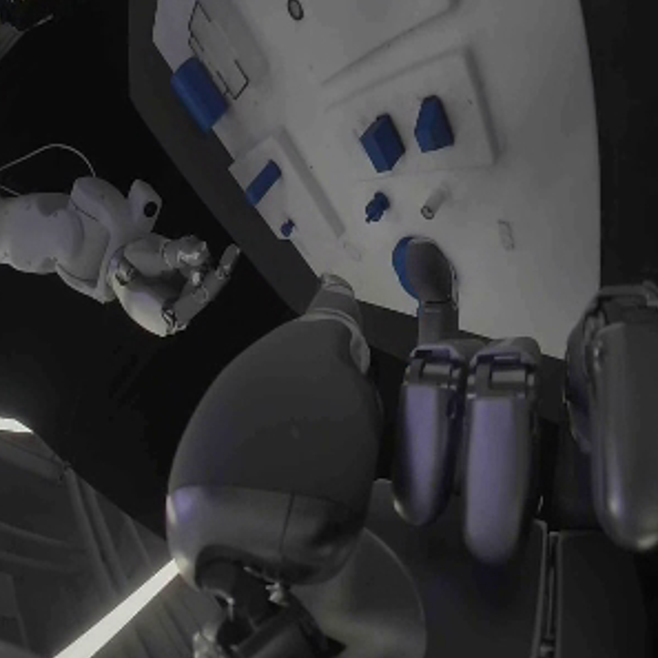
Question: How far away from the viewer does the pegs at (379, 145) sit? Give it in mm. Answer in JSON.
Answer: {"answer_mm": 155}

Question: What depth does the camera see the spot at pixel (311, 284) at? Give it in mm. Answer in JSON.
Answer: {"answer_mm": 503}

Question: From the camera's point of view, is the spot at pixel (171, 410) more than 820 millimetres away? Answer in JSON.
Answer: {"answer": true}

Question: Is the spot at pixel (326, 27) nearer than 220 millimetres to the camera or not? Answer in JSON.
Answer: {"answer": true}

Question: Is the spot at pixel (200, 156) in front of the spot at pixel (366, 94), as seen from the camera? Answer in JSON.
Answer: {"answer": false}

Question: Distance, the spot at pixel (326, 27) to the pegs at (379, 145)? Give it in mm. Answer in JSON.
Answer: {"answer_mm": 64}

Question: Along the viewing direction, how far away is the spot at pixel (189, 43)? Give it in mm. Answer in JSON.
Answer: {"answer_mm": 215}

